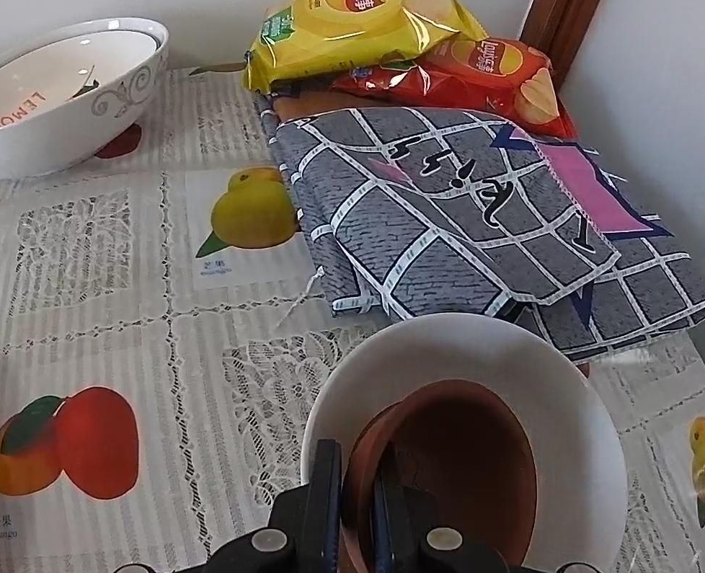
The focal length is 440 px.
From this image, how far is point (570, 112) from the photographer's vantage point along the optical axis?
49.4 cm

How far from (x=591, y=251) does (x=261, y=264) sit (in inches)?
7.94

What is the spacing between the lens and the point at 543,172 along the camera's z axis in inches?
10.82

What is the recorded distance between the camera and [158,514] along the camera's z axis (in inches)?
5.96

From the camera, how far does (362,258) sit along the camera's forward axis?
202 millimetres

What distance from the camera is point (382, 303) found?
0.202m

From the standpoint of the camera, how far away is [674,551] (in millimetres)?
167

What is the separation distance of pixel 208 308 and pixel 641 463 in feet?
0.834

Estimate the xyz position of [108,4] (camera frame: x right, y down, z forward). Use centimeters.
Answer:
(-22.7, -27.8, 31.2)

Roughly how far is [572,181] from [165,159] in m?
0.285

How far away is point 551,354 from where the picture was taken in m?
0.162

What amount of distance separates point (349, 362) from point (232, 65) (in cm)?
37.0

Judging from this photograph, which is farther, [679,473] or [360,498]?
[679,473]

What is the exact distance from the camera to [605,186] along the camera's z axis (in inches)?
11.29

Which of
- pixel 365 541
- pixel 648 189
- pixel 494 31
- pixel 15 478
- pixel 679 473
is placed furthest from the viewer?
pixel 494 31

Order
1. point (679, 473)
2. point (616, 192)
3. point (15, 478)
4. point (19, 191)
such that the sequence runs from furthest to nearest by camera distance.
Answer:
1. point (616, 192)
2. point (19, 191)
3. point (679, 473)
4. point (15, 478)

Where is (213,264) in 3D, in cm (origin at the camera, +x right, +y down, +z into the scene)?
(-7.5, -1.3, 23.3)

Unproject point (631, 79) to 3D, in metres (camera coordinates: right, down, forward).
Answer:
(0.314, -0.248, 0.394)

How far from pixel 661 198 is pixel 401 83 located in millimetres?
308

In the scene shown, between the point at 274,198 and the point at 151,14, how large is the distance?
0.271 m

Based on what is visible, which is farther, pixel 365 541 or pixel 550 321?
pixel 550 321

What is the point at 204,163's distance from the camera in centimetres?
28.7

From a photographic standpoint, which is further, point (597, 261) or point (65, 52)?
point (65, 52)
